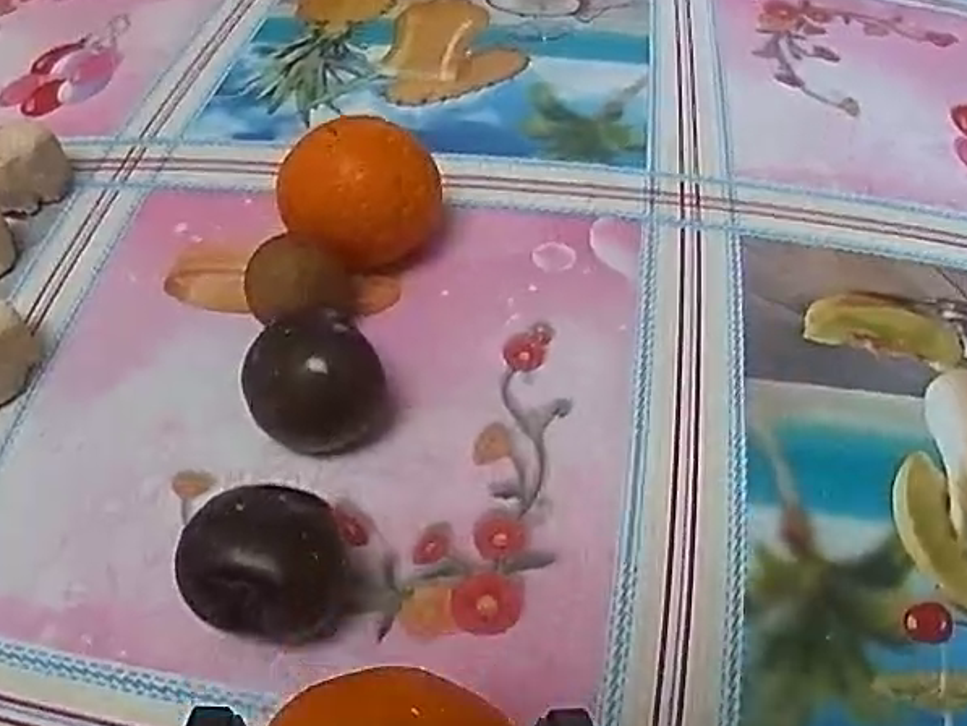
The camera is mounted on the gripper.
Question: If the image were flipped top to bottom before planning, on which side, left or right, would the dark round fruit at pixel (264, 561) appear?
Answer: Left

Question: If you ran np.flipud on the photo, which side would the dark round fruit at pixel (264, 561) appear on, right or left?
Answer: Left

